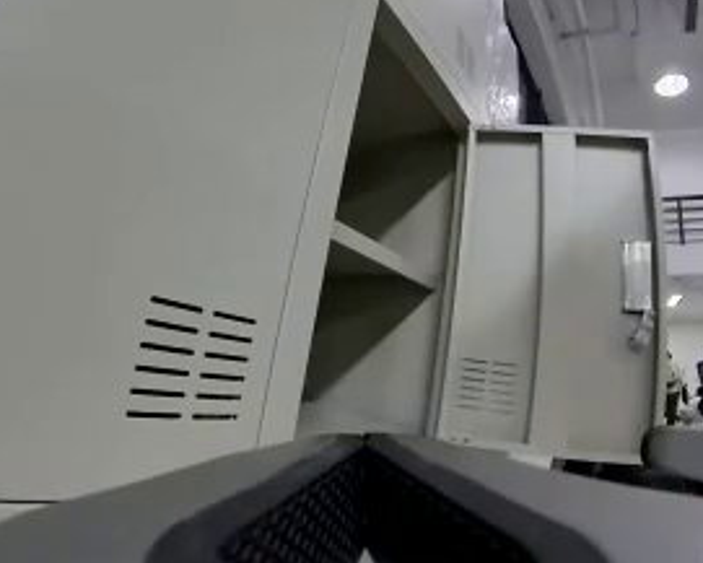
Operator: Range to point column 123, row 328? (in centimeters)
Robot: 16.8 cm
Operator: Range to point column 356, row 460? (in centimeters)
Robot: 10.5 cm
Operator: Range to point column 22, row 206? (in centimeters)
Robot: 13.0 cm
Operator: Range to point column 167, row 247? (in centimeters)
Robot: 18.3 cm
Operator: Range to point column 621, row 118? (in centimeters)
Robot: 507.8 cm
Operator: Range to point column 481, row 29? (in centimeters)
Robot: 56.3 cm
